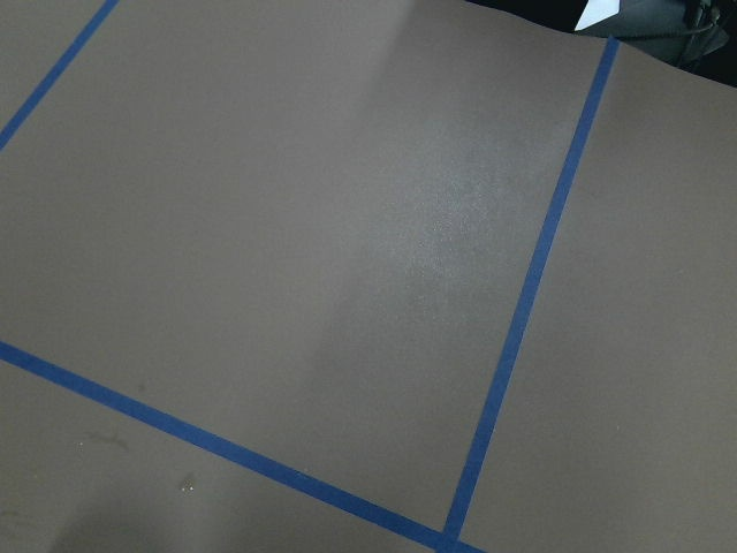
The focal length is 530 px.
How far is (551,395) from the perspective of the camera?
0.34 meters

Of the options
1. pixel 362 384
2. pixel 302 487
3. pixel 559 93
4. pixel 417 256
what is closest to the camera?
pixel 302 487

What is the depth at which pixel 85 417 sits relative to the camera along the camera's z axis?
32.6cm

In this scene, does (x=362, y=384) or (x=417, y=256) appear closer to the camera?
(x=362, y=384)

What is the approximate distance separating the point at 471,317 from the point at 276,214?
6.01 inches

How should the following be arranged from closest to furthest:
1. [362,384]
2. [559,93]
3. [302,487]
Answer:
[302,487], [362,384], [559,93]

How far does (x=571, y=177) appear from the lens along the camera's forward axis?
39.3cm

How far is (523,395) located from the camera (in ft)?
1.11

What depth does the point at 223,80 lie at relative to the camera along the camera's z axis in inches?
16.32

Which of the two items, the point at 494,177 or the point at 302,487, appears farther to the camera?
the point at 494,177

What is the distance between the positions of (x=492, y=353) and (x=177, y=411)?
20.2cm

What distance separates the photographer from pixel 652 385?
0.34 meters

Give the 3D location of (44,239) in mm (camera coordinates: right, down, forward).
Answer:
(-224, -24, 365)

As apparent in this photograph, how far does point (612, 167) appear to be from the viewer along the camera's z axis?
39.7 cm

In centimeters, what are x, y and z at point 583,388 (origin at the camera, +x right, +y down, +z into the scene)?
(13.7, 7.3, 34.0)

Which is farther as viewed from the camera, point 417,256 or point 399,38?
point 399,38

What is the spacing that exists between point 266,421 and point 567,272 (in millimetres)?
224

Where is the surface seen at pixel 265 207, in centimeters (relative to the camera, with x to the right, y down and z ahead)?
(-7.4, -4.7, 37.8)

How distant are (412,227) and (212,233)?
140 millimetres

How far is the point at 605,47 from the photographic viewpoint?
17.16 inches

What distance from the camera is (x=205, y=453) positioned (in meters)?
0.32

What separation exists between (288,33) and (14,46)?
0.715 feet

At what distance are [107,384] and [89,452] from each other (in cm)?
4.1
